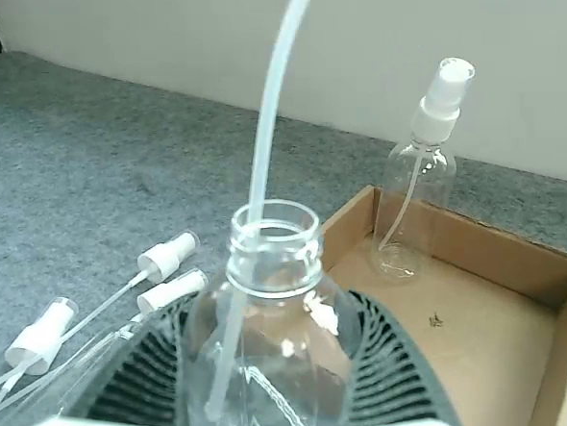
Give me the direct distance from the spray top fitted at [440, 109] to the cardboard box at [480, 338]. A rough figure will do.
14 centimeters

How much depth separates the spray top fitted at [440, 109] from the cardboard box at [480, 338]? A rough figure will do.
3 centimeters

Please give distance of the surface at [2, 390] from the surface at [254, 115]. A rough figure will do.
36 centimeters

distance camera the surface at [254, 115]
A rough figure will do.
50 centimeters

